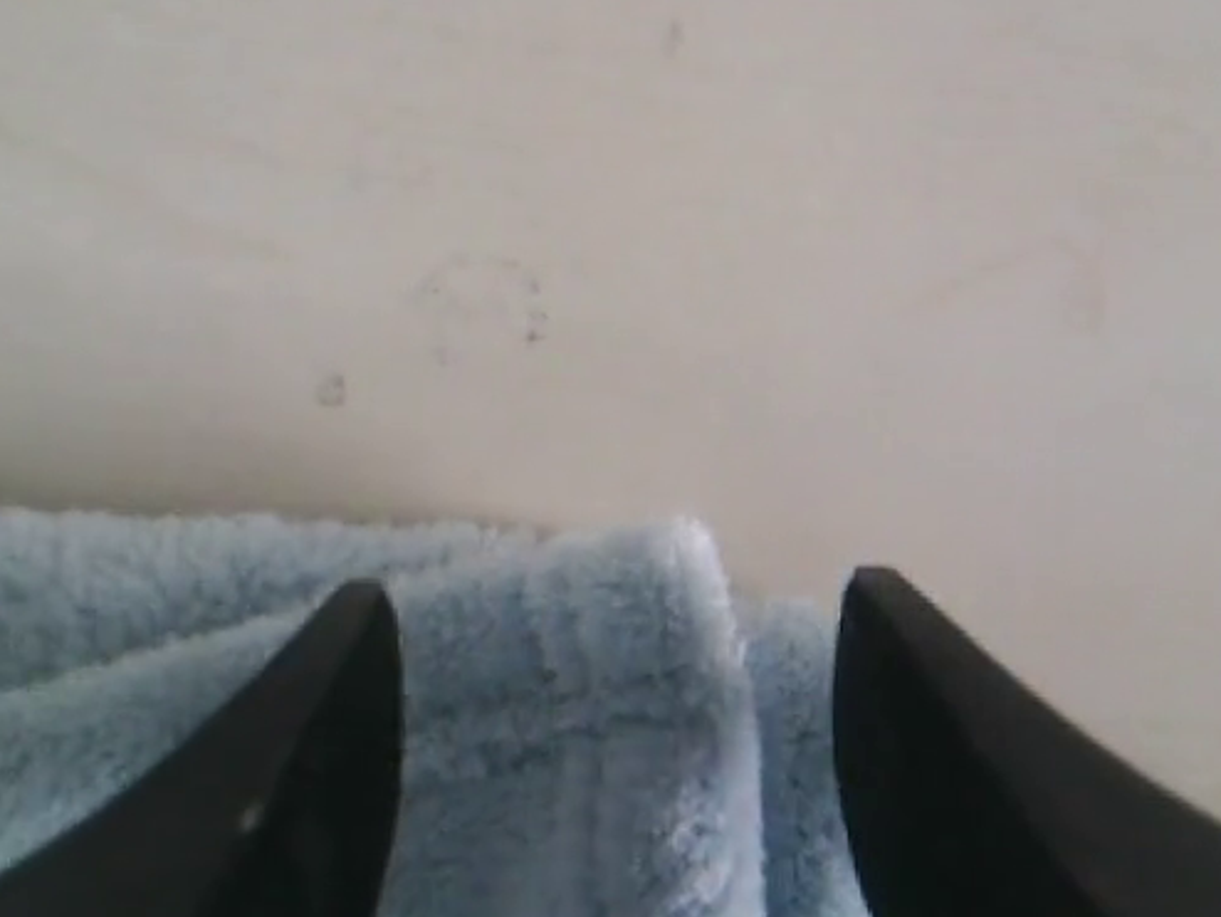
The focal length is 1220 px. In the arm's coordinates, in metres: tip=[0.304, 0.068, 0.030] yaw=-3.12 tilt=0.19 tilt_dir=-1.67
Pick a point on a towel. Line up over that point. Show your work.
Towel: pixel (569, 762)
Where the gripper would land: (605, 593)
Offset right in the picture ≈ -0.003 m
Offset up in the picture ≈ -0.018 m
Picture right, in the arm's axes = (cos(yaw), sin(yaw)) = (cos(-3.12), sin(-3.12)) = (-1.000, -0.022)
Picture up, in the arm's axes = (-sin(yaw), cos(yaw)) = (0.022, -1.000)
Move = offset right * picture right + offset up * picture up = -0.003 * (-1.000, -0.022) + (-0.018) * (0.022, -1.000) = (0.003, 0.018) m
New position = tip + move = (0.304, 0.068) + (0.003, 0.018) = (0.307, 0.086) m
Distance to move = sqrt(0.003^2 + 0.018^2) = 0.018 m
Lined up before moving (within 0.02 m)? 0.018 < 0.02, so yes
